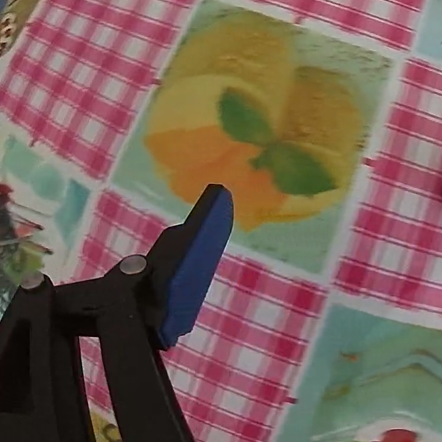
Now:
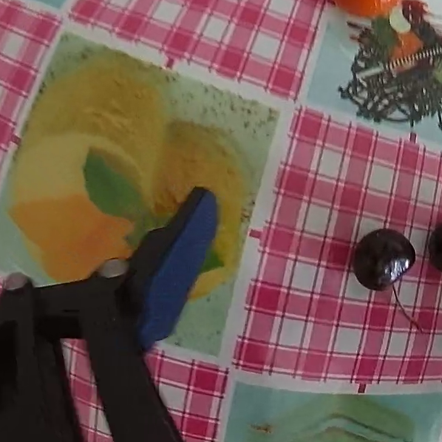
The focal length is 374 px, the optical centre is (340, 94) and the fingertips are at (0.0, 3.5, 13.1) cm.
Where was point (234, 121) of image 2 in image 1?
[353, 67]
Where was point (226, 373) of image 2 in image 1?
[324, 293]
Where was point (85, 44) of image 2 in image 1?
[223, 6]
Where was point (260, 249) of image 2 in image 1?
[371, 176]
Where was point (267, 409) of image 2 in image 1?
[357, 335]
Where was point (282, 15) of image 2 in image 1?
out of view
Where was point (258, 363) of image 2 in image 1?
[356, 285]
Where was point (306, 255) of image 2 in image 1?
[412, 185]
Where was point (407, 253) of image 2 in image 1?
out of view
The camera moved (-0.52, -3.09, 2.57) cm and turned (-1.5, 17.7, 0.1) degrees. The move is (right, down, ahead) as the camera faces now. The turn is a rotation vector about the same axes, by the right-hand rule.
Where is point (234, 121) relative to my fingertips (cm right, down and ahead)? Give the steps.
Same point in image 1: (353, 67)
Lens distortion: small
Without the rotation = (353, 67) rotated by (1.5, -17.7, -0.1) degrees = (235, 56)
Parallax in y = 56 - 121 = -65 px
Pixels from centre = 56 - 94 = -38 px
Depth = (focal length * move down - pixels from centre * move ahead) / parallax = (374 * (-3.09) - (-38) * 2.57) / (-65) = (-1155.66 - (-97.66)) / (-65) = -1058 / (-65) = 16.3 cm
Right of the camera = (x - centre x) * depth / focal length = (234 - 340) * 16.3 / 374 = -4.6 cm
Down from the camera = (y - centre y) * depth / focal length = (121 - 94) * 16.3 / 374 = 1.2 cm
Offset = (right, down, depth) - fingertips = (-4.6, 1.2, 16.3) - (0.0, 3.5, 13.1) = (-4.6, -2.3, 3.2) cm
Is that point where the fingertips would close? no
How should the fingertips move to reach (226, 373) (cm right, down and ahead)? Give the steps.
Same point in image 1: (324, 293)
Lens distortion: too large to triangulate
Depth ~ 11.8 cm
Right of the camera ~ -4.7 cm
Down from the camera ~ 11.6 cm
Offset = (right, down, depth) - fingertips = (-4.7, 11.6, 11.8) - (0.0, 3.5, 13.1) = (-4.7, 8.1, -1.3) cm
Is that point where the fingertips would close? no
